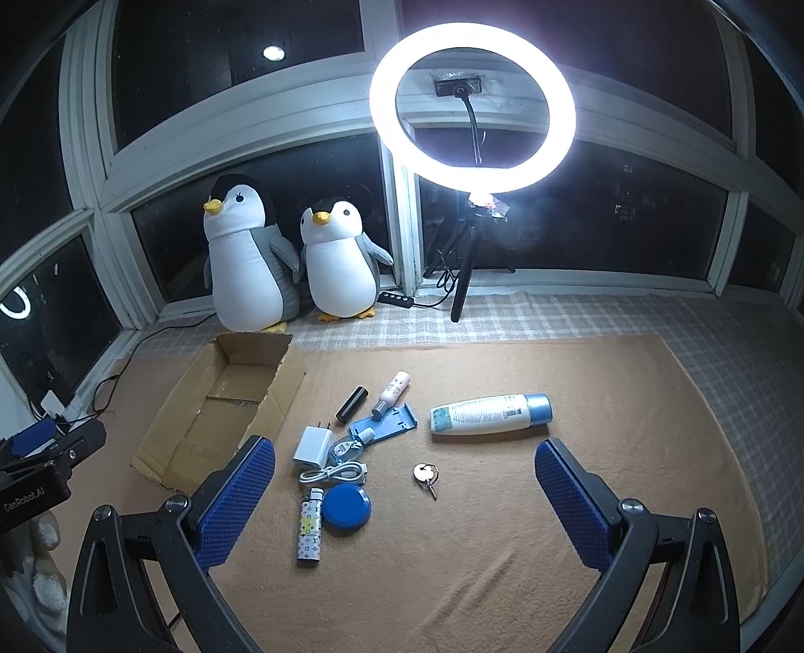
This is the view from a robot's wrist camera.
**Question:** Determine whether the lotion bottle is narrower than 10 cm. Answer yes or no.
**Answer:** Yes.

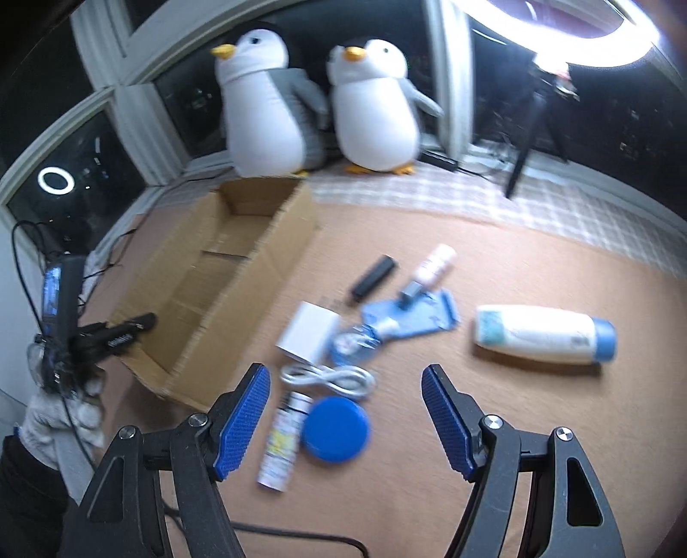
**Question:** Determine whether the white charger is narrower than 6 cm. Answer yes or no.
**Answer:** Yes.

